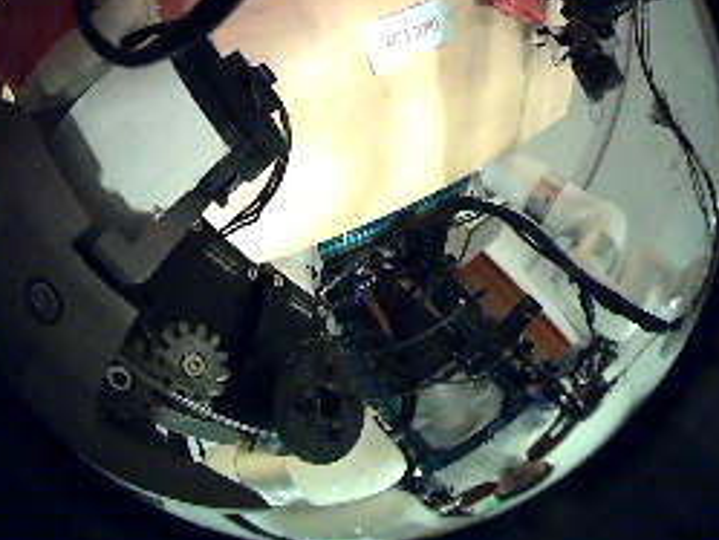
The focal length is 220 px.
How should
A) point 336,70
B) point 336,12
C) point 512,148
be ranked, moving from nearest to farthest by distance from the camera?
1. point 336,12
2. point 336,70
3. point 512,148

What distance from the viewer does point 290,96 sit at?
0.361 feet

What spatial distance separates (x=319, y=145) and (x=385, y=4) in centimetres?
12.7

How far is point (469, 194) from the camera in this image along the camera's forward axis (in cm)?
43.5

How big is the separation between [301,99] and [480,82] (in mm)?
216

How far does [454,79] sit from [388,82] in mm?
88

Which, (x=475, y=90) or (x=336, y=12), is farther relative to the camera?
(x=475, y=90)

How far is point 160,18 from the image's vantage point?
2.9 centimetres

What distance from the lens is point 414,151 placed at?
8.22 inches

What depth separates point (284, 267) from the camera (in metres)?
0.277

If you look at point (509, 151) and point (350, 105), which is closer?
point (350, 105)

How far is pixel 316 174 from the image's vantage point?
178 millimetres

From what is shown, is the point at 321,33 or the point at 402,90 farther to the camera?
the point at 402,90

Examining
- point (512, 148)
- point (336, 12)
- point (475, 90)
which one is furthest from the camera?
point (512, 148)

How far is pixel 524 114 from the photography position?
0.265 metres

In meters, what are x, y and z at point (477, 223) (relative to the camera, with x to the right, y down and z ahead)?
(0.621, -0.186, 1.100)

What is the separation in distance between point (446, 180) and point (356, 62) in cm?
21.7

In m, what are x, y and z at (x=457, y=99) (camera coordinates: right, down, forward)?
(0.116, -0.167, 0.176)

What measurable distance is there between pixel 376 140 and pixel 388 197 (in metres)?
0.084

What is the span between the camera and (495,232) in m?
1.367

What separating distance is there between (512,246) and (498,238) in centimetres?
12.9

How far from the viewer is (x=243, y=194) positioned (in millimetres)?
163

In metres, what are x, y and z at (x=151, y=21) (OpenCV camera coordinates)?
(-0.114, -0.107, 0.028)
